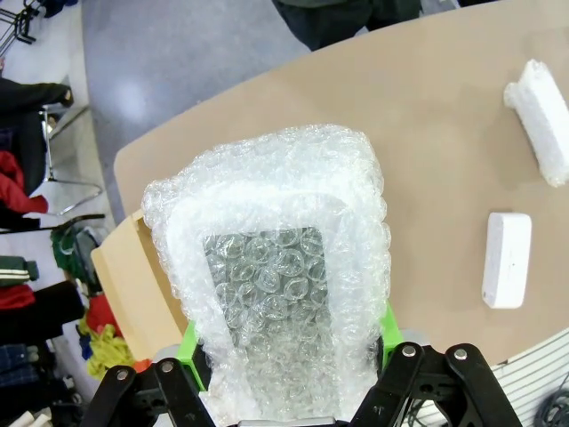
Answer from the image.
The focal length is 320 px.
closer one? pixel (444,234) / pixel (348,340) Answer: pixel (348,340)
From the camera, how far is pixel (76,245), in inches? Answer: 58.2 inches
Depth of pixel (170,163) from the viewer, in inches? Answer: 21.4 inches
